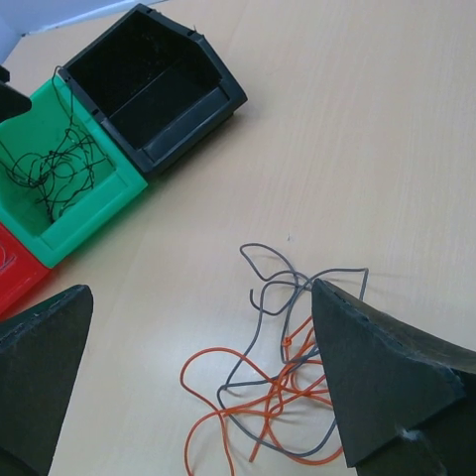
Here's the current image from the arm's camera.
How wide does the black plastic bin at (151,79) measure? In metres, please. The black plastic bin at (151,79) is approximately 0.119 m in width.
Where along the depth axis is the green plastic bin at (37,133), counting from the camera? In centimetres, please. The green plastic bin at (37,133) lies at roughly 43.7 cm from the camera.
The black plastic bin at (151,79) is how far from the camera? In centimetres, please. Looking through the camera, the black plastic bin at (151,79) is about 47.2 cm away.
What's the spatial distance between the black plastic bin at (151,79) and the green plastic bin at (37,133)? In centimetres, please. The distance of the black plastic bin at (151,79) from the green plastic bin at (37,133) is about 14.7 cm.
